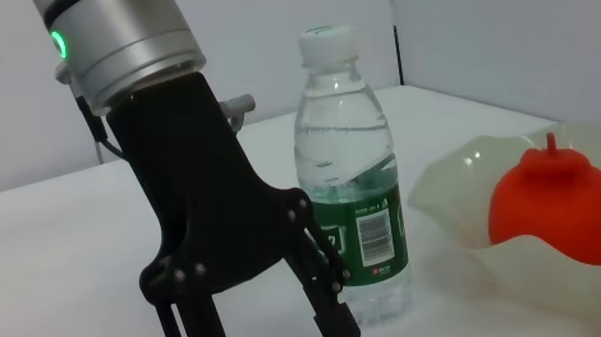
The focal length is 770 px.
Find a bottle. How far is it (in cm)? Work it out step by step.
Location: (348, 179)
Edges: (322, 28), (374, 325)
Apparent size = √((374 - 322)² + (325 - 28)²) = 302 px
True size ≈ 17.9 cm
Depth = focal length × true size / apparent size = 770 × 17.9 / 302 = 45.6 cm
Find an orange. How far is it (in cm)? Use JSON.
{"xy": [559, 206], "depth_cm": 48.0}
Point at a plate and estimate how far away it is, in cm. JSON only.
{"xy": [486, 198], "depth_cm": 55.5}
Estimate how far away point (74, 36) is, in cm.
31.7
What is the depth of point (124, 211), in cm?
71.7
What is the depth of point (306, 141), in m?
0.444
